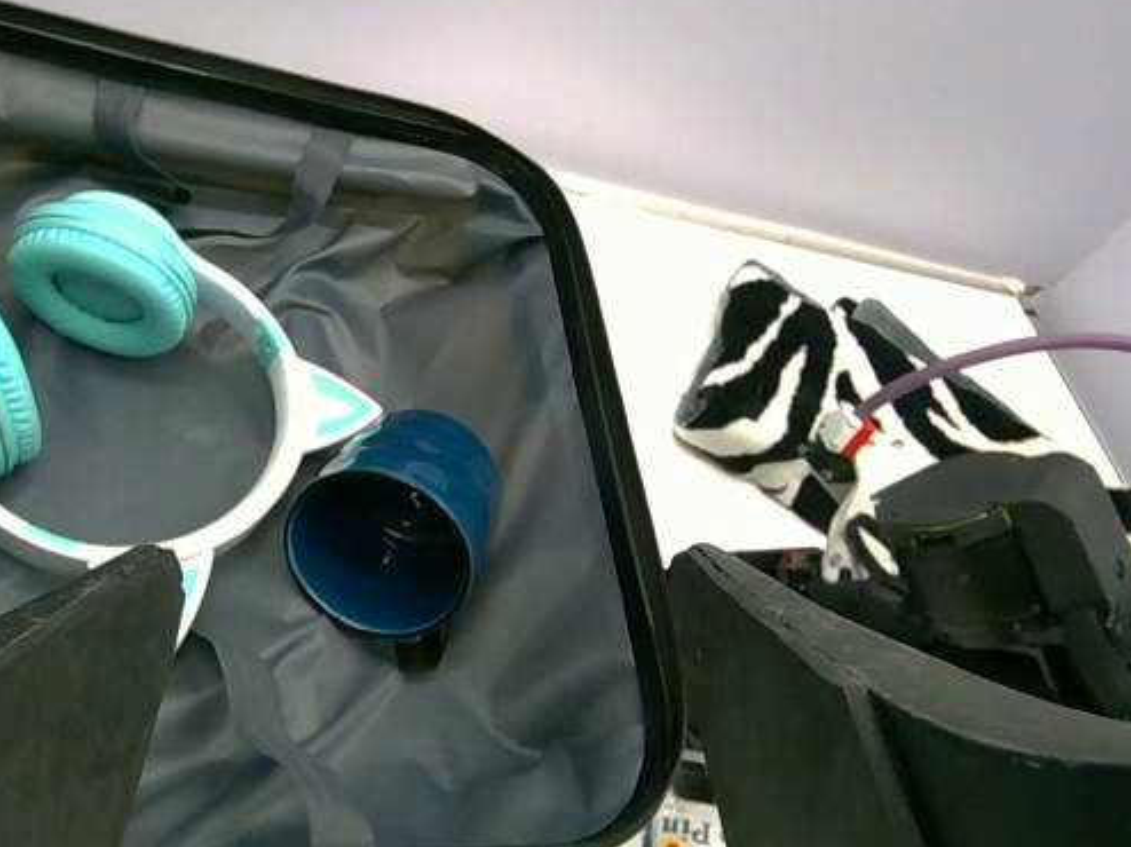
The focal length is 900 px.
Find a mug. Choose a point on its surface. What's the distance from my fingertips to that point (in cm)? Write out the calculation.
Where the fingertips would meet: at (424, 557), depth ≈ 14.9 cm
Mug: at (392, 539), depth ≈ 47.6 cm
Ahead = object depth - fingertip depth = 47.6 - 14.9 = 32.7 cm
Right of the fingertips ≈ -3.0 cm
Down from the fingertips ≈ 2.6 cm
Straight-line distance = sqrt(ahead^2 + right^2 + down^2) = sqrt(32.7^2 + (-3.0)^2 + 2.6^2) = 32.9 cm
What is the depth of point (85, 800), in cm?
11.4
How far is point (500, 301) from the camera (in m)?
0.528
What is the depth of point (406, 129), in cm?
51.6
